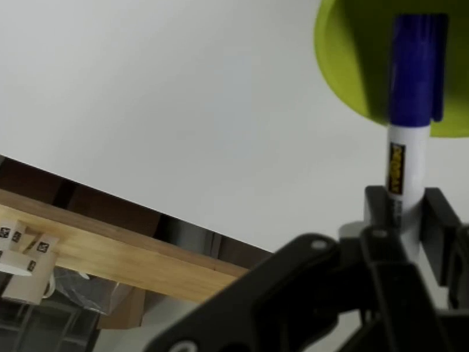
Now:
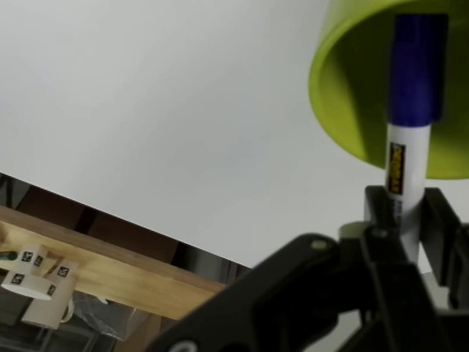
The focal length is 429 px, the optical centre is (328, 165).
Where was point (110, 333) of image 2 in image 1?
[94, 308]
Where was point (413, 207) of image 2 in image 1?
on the gripper
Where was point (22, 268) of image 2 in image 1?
[0, 244]
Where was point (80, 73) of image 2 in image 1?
[57, 36]
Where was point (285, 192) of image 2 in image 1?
[273, 162]
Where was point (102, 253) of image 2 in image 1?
[82, 227]
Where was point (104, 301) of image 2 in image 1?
[85, 276]
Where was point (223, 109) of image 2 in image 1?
[210, 75]
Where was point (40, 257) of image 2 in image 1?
[17, 233]
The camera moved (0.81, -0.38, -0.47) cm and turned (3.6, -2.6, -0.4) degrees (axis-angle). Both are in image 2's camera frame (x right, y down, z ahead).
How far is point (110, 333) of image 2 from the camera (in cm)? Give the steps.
Same point in image 1: (94, 308)
Lens distortion: small
With the camera's turn undone = (94, 308) rotated by (-3.6, 2.6, 0.4) degrees = (113, 333)
Shift in x = 113 - 110 = 3 px, too small to triangulate
Depth by eye ≈ 196.9 cm
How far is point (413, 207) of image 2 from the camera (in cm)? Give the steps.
Same point in image 1: it moves with the camera, so can't triangulate
Depth by eye ≈ 15.7 cm
